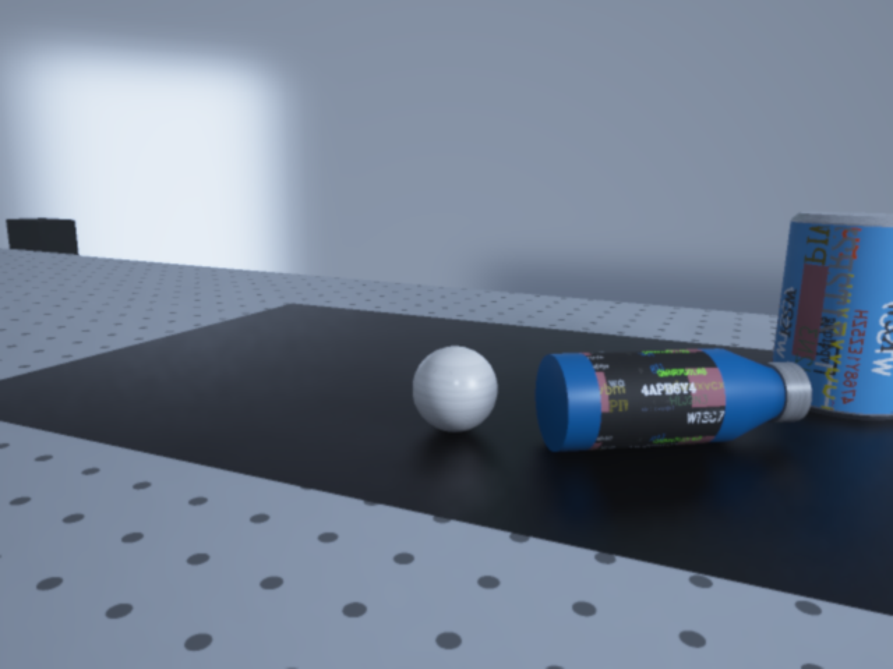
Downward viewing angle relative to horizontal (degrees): 13 deg
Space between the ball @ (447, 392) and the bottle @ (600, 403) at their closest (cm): 2 cm
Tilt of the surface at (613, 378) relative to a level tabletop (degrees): 46 deg
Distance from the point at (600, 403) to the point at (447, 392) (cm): 7 cm
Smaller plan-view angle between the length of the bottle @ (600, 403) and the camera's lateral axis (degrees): 11 deg
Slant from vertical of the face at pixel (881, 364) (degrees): 0 deg
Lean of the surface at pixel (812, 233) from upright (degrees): 0 deg
